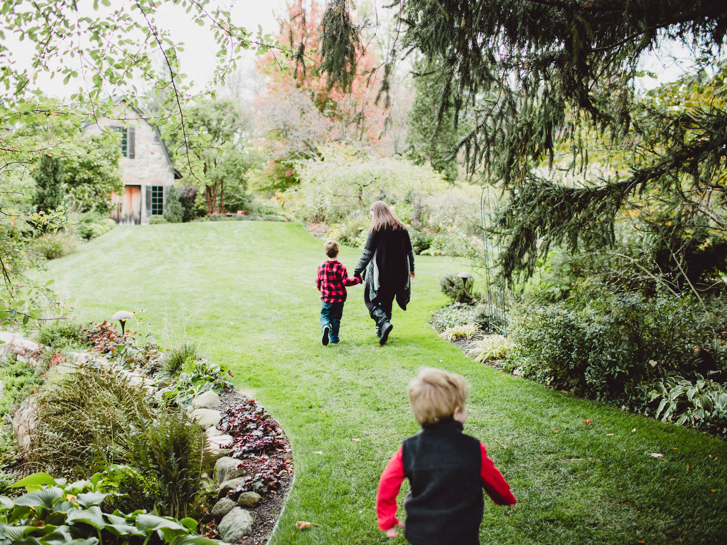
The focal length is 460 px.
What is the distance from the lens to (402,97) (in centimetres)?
2676

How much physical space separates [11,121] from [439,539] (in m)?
3.72

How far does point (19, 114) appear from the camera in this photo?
3.12 m

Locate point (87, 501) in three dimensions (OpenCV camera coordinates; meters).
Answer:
(-1.40, 1.17, 2.31)

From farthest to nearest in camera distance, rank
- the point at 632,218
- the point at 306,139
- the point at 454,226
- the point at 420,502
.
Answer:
the point at 306,139, the point at 454,226, the point at 632,218, the point at 420,502

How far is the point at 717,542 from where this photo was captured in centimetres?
271

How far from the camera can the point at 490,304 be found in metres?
7.12

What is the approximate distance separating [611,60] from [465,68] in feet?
4.03

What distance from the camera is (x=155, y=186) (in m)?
21.9

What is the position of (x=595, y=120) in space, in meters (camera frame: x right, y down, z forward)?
(1.86, -1.23, 3.81)

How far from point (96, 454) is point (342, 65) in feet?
11.3

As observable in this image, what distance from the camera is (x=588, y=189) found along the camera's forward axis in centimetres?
396

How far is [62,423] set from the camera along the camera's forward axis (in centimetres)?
358

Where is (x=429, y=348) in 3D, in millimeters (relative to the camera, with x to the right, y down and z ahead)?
(889, 1031, 6355)

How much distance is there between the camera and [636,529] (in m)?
2.82

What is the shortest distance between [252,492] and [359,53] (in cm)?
345

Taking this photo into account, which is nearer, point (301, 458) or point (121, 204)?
point (301, 458)

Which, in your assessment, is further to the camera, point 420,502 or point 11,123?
point 11,123

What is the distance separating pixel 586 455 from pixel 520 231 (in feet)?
6.13

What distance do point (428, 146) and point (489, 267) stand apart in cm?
336

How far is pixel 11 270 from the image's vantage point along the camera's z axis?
4769mm

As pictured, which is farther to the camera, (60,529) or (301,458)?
(301,458)

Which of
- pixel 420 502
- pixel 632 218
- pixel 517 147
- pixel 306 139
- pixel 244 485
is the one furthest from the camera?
pixel 306 139
